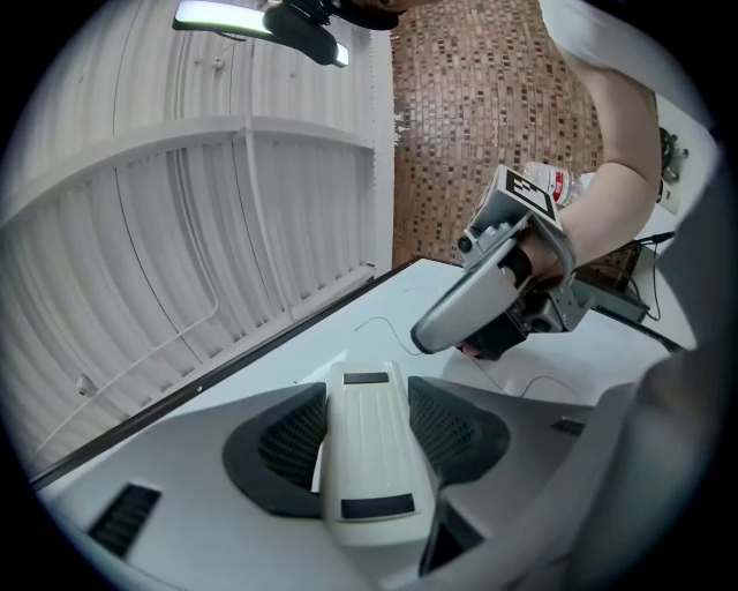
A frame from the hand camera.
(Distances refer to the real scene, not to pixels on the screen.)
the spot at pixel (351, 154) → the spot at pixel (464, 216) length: 152 cm
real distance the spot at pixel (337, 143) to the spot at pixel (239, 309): 196 cm
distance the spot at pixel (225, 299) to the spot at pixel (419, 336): 173 cm
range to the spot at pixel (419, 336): 12 cm
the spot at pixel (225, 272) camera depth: 120 cm
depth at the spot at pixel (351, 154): 179 cm
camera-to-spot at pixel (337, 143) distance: 151 cm
